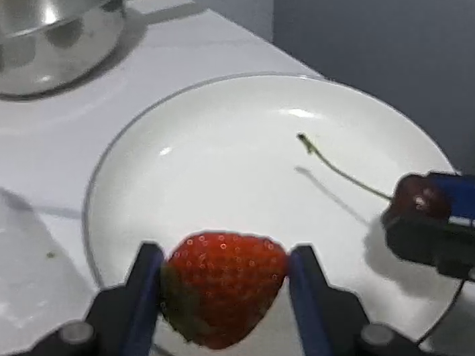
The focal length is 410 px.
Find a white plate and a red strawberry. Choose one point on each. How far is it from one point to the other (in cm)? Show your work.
White plate: pixel (226, 137), depth ~ 24.6 cm
Red strawberry: pixel (222, 287), depth ~ 9.8 cm
Gap in the image plane ~ 4.3 cm
Depth gap = 24.6 - 9.8 = 14.8 cm
Straight-line distance = sqrt(gap in the image plane**2 + depth gap**2) = sqrt(4.3**2 + 14.8**2) = 15.4 cm
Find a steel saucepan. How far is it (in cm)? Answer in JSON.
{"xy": [39, 42], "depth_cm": 26.7}
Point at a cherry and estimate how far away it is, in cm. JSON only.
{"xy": [420, 196], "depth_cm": 14.2}
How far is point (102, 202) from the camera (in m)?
0.19
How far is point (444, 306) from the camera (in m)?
0.14
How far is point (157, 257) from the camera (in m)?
0.11
